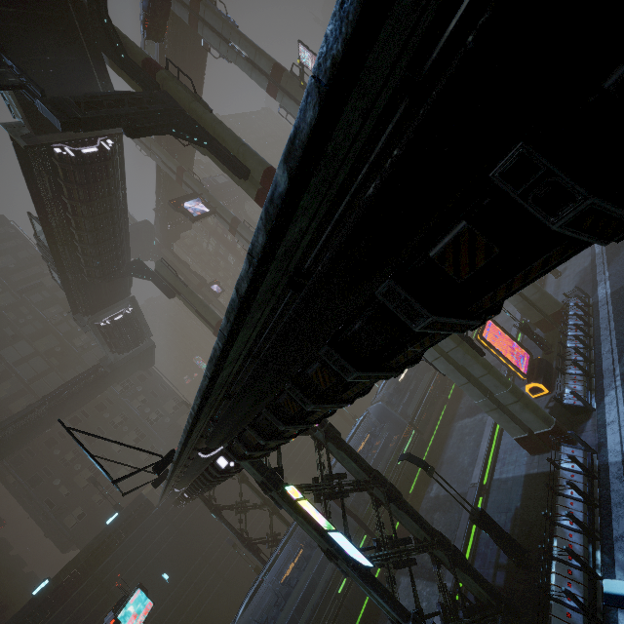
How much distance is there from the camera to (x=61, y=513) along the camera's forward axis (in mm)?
33625

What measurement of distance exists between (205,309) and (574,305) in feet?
90.0

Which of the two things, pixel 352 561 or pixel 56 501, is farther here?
pixel 56 501

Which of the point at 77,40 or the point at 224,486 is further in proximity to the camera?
the point at 224,486

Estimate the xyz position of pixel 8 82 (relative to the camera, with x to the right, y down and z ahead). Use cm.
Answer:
(-1178, -891, 1210)

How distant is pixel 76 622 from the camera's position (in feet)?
78.4

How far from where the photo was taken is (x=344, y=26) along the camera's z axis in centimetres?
129

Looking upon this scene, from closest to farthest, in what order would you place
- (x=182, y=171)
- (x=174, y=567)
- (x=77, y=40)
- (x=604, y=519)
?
(x=604, y=519), (x=77, y=40), (x=174, y=567), (x=182, y=171)

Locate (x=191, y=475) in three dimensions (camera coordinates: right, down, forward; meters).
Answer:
(-5.53, 7.50, 14.33)

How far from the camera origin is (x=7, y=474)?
34.9 m

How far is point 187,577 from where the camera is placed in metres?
27.7

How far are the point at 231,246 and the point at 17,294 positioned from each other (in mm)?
36876

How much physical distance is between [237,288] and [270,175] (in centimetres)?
1443

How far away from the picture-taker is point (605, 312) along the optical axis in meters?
19.0

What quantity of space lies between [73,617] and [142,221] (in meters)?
42.5

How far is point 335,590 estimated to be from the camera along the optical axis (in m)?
16.7

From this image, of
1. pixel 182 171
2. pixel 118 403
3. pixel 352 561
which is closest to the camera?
pixel 352 561

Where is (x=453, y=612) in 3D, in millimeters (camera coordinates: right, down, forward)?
(4916, 10424, 10812)

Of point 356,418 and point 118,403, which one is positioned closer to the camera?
point 356,418

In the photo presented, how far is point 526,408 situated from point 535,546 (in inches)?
206

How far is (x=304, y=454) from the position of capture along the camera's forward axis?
123ft

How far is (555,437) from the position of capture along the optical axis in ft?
45.9

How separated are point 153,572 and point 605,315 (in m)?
39.6
